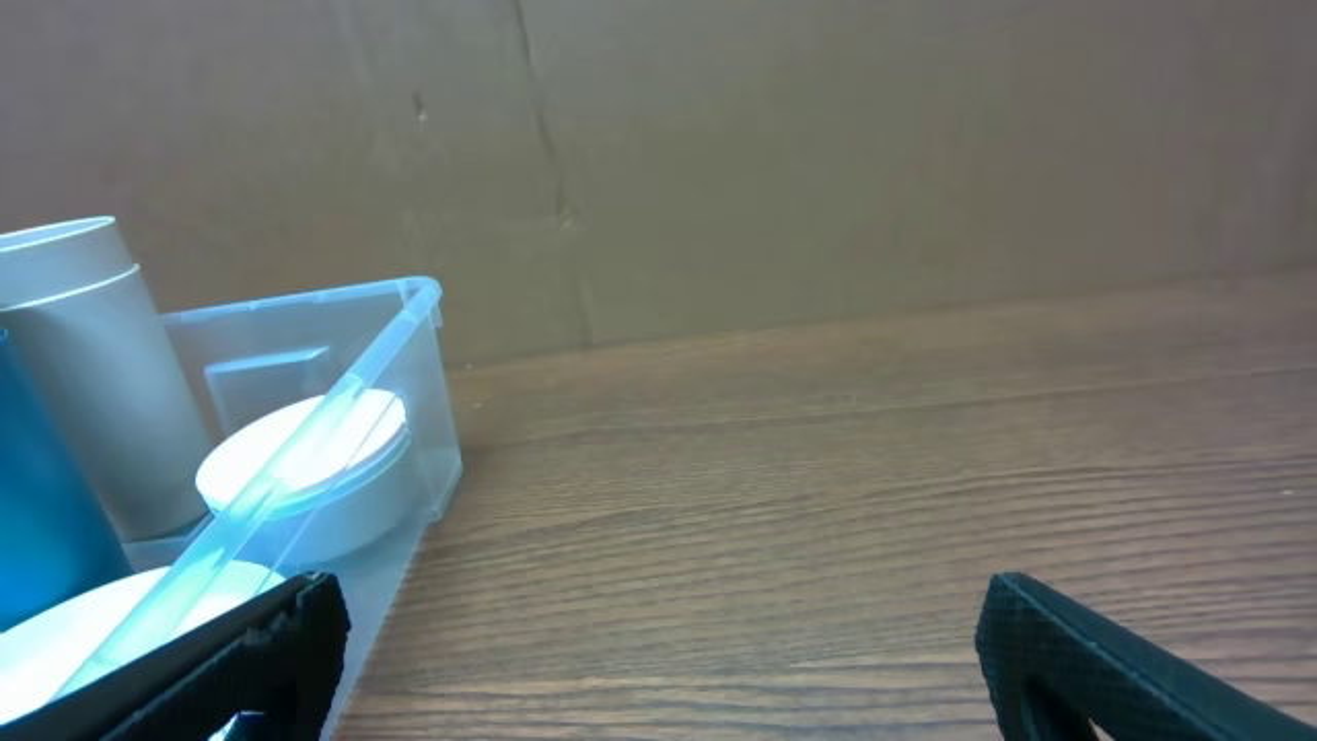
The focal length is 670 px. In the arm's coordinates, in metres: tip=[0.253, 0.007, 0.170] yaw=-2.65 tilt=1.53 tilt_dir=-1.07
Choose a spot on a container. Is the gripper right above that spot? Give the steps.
Container: pixel (340, 346)
Going straight down, the gripper lands: below the image
Offset right in the image ≈ -0.234 m
Offset up in the image ≈ 0.347 m
Image right, in the arm's axes = (cos(yaw), sin(yaw)) = (cos(-2.65), sin(-2.65)) = (-0.882, -0.472)
Image up, in the arm's axes = (-sin(yaw), cos(yaw)) = (0.472, -0.882)
Move = offset right × image right + offset up × image up = -0.234 × (-0.882, -0.472) + 0.347 × (0.472, -0.882) = (0.370, -0.196) m
New position = tip + move = (0.253, 0.007) + (0.370, -0.196) = (0.623, -0.189) m
Length of the move = √(0.370² + (-0.196)²) = 0.419 m
Lined up (within 0.02 m)? 0.419 ≥ 0.02, so no
